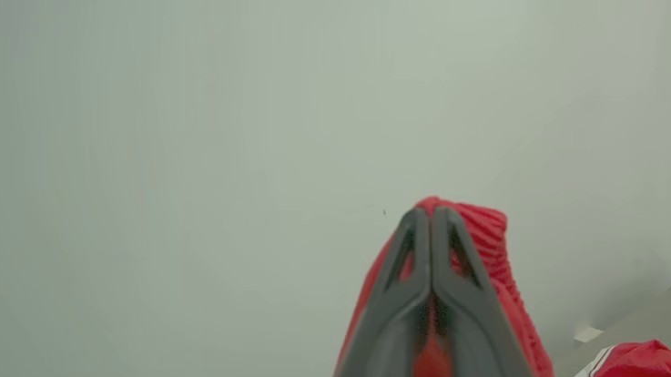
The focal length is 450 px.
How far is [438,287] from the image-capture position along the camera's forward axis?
8.3cm

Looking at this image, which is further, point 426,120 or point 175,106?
point 426,120

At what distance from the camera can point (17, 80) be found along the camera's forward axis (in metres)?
0.503

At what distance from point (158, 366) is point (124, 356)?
0.043 metres

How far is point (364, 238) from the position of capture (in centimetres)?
71.7

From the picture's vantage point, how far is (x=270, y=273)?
0.652 m

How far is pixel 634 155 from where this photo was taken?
1.099 m

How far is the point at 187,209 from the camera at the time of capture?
59.2 centimetres

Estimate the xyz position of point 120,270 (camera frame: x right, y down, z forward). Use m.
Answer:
(-0.247, 0.097, 0.564)

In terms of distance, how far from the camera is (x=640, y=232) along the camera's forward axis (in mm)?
1164

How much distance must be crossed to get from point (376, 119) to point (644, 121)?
2.940 ft

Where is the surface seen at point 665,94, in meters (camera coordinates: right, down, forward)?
(0.964, -0.281, 1.146)

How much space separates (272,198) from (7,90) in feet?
1.002

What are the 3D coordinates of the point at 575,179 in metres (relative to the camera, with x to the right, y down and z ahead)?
(0.574, -0.020, 0.982)

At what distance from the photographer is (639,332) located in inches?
26.74

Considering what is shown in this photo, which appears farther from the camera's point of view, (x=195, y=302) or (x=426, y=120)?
(x=426, y=120)

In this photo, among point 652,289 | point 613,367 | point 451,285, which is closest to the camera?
point 451,285

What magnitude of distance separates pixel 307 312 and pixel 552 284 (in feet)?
2.042

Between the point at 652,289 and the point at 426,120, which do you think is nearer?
the point at 426,120

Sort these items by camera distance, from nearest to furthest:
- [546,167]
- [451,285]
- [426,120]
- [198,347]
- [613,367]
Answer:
[451,285], [613,367], [198,347], [426,120], [546,167]

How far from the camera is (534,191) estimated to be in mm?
912

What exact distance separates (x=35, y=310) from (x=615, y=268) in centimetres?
123.8

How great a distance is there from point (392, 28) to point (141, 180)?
42.1 cm
